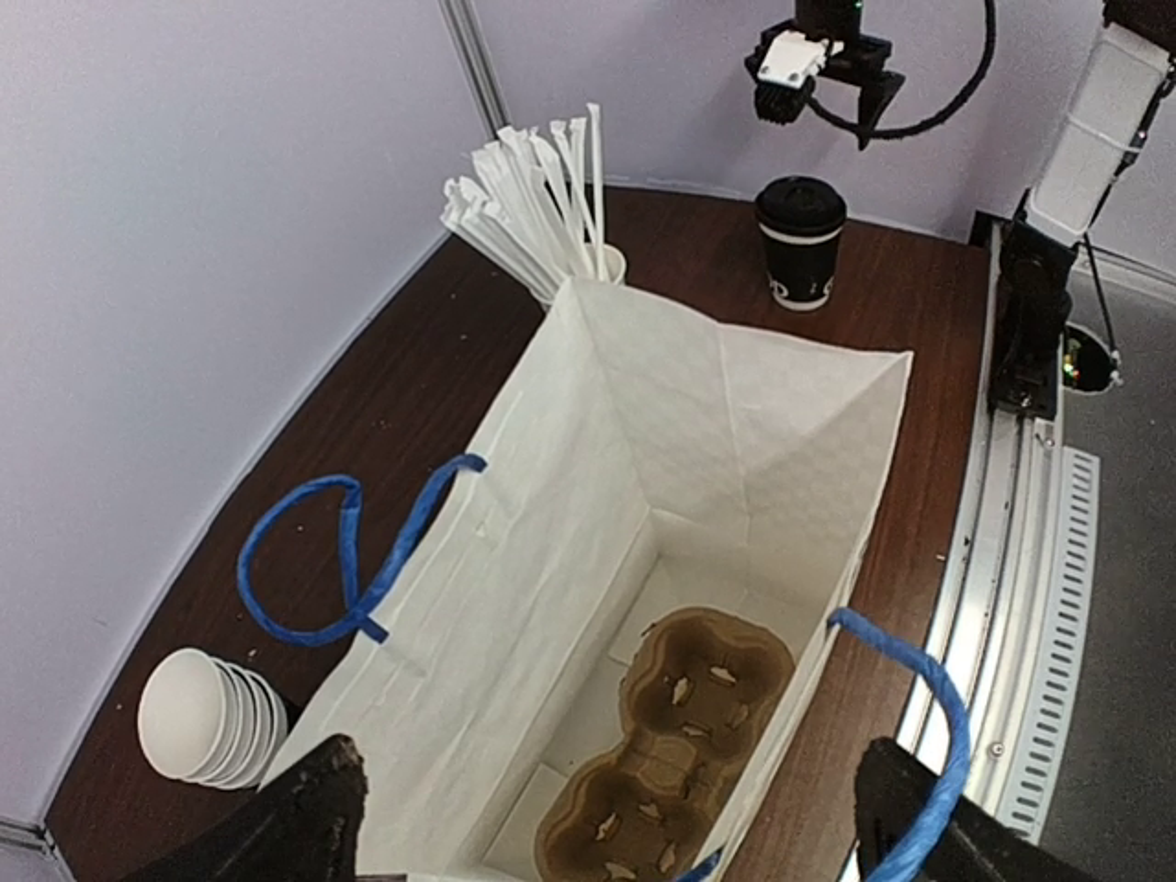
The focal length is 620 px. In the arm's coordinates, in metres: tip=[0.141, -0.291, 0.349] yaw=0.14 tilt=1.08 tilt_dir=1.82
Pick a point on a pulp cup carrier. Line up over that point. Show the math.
Pulp cup carrier: at (682, 756)
Going straight down, the gripper lands at: (711, 839)
Gap right in the picture ≈ -0.014 m
Gap up in the picture ≈ 0.052 m
Picture right, in the arm's axes = (cos(yaw), sin(yaw)) = (cos(0.14), sin(0.14)) = (0.990, 0.140)
Picture up, in the arm's axes = (-sin(yaw), cos(yaw)) = (-0.140, 0.990)
Move = gap right · picture right + gap up · picture up = -0.014 · (0.990, 0.140) + 0.052 · (-0.140, 0.990) = (-0.021, 0.050) m
New position = tip + move = (0.141, -0.291) + (-0.021, 0.050) = (0.120, -0.241) m
Distance to move = √((-0.021)² + 0.050²) = 0.054 m
Already lined up (within 0.02 m)? 0.054 ≥ 0.02, so no
